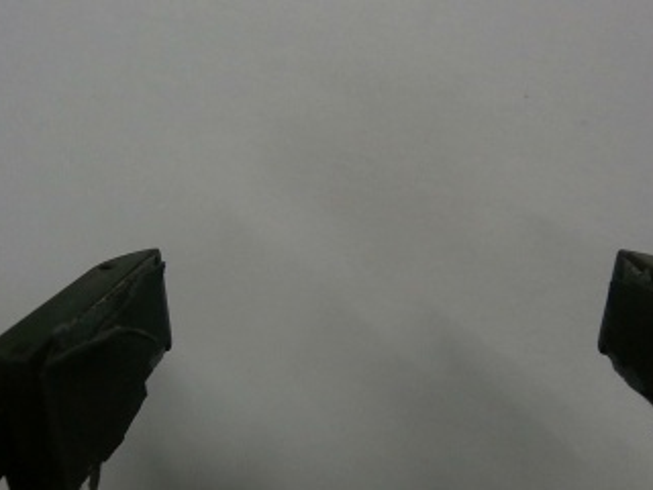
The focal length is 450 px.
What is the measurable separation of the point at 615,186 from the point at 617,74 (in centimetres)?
5.2

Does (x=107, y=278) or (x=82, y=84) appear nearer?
(x=107, y=278)

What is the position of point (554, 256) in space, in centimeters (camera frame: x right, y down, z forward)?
(7.6, 0.4, 14.6)

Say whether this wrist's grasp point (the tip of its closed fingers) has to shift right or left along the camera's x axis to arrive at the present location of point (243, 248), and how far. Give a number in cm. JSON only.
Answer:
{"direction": "left", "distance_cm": 4.0}

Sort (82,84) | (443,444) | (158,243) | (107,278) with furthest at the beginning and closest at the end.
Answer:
(82,84)
(158,243)
(443,444)
(107,278)

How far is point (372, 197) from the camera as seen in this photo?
0.506ft

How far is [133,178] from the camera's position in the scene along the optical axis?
15.8 centimetres

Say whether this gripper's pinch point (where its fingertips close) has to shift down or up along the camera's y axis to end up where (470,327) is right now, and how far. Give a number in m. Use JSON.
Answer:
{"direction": "down", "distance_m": 0.020}

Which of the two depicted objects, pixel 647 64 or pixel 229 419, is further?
pixel 647 64

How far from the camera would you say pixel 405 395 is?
0.132 metres

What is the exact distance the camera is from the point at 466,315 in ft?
0.460

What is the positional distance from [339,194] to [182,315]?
65 millimetres

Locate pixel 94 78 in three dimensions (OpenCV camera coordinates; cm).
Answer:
(-8.9, -6.4, 17.3)

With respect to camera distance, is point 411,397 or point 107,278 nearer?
point 107,278

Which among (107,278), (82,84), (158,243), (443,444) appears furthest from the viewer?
(82,84)

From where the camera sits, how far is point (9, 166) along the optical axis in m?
0.160

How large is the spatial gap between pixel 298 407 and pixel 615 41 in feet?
0.618

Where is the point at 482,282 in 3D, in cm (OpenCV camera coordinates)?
(5.1, 1.2, 14.4)

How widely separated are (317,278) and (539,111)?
10.7 cm

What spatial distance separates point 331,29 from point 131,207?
0.106 m

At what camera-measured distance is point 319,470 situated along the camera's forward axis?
0.125 m

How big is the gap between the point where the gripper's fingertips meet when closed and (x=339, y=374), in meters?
0.040

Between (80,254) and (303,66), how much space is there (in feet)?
0.348

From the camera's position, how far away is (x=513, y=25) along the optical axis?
0.181m

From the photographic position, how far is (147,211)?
153mm

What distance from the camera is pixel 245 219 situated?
0.152 m

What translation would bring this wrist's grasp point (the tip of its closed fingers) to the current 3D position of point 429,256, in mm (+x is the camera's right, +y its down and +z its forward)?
(22, -3, 35)
